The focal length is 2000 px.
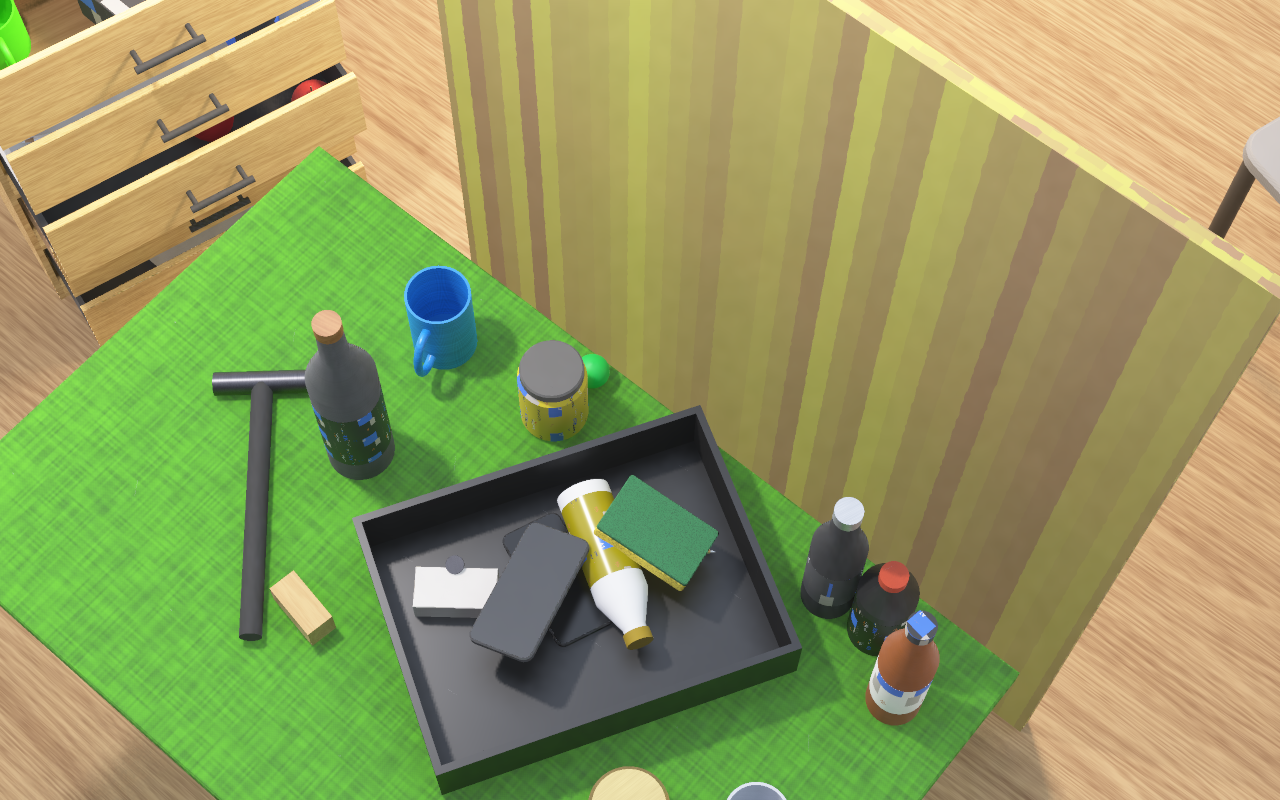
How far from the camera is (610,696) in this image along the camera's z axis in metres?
2.140

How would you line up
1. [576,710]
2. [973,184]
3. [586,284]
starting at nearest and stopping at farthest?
[973,184], [576,710], [586,284]

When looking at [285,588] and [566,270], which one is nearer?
[285,588]

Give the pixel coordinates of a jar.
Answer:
[553, 390]

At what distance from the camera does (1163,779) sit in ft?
9.551

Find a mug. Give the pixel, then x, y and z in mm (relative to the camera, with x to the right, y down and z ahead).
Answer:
(437, 304), at (-234, -111, 2319)

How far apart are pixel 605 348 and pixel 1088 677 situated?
0.869 metres

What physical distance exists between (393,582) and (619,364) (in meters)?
0.841

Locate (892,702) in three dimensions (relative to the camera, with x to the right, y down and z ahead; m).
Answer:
(0.260, 0.312, 2.066)

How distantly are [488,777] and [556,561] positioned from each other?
237 millimetres

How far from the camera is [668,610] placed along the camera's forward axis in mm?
2183

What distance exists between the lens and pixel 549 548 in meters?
2.149

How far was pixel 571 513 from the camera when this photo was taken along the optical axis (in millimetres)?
2175

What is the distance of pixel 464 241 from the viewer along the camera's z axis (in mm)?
3299

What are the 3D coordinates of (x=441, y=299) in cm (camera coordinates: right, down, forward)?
(-22.9, -11.6, 231.0)

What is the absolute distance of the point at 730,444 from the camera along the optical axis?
113.89 inches

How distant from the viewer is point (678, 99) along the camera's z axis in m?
2.252

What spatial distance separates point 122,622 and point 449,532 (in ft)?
1.201

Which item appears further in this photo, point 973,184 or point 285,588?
point 285,588
